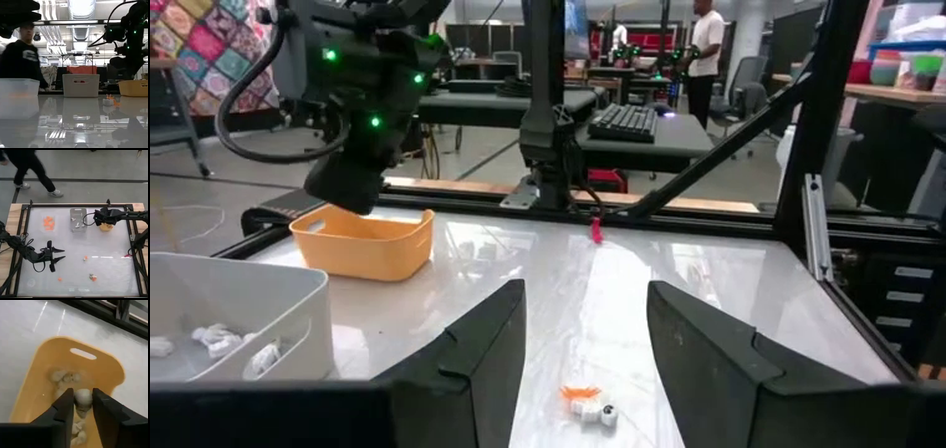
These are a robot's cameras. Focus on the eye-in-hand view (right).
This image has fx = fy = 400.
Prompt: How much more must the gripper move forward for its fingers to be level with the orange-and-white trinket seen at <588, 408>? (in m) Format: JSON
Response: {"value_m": 0.140}

